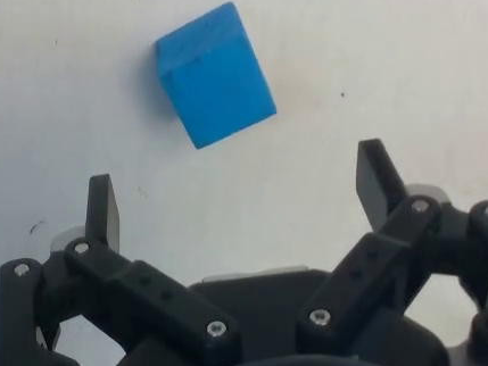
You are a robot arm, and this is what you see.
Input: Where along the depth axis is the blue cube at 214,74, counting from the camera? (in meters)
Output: about 0.359 m
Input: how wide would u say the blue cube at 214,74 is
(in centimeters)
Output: about 4.9 cm
